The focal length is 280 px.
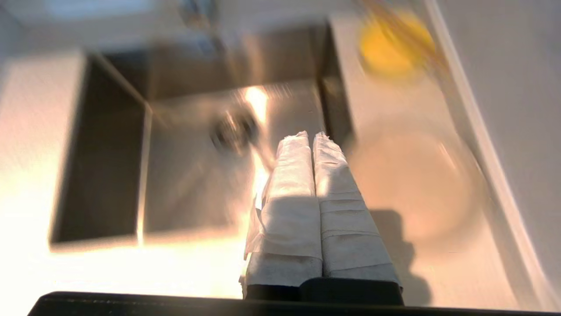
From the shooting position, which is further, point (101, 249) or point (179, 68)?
point (179, 68)

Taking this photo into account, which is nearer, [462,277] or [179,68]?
[462,277]

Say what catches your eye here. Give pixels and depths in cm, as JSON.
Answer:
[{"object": "plate", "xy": [412, 184], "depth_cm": 42.4}]

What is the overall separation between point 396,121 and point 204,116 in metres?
0.498

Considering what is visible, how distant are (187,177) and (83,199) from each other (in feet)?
0.733

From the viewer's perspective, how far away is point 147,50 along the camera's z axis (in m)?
0.598

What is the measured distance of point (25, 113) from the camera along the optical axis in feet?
1.760

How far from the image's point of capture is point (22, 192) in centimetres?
47.5

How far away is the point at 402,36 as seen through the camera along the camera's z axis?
1.566ft

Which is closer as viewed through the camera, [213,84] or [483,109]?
[483,109]

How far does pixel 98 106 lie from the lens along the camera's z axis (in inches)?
23.06

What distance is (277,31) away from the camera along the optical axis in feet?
1.927

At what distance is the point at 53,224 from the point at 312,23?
0.593 m

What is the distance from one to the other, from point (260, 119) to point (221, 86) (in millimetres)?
131

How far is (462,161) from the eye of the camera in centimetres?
41.5

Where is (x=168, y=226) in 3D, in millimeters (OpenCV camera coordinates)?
(-263, 155, 651)

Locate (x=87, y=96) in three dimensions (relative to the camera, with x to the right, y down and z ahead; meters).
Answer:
(-0.387, -0.124, 0.559)

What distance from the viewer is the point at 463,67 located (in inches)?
17.58
